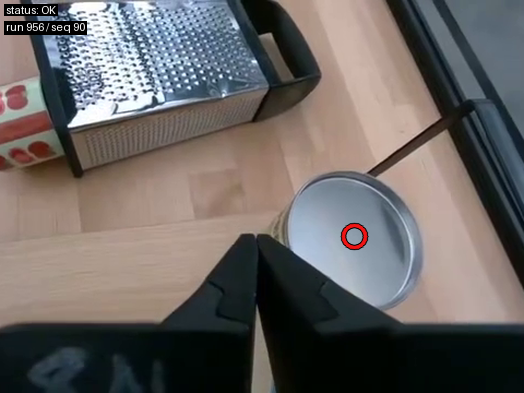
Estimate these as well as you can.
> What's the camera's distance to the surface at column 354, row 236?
165 millimeters
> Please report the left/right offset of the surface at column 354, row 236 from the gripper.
51 millimeters to the right
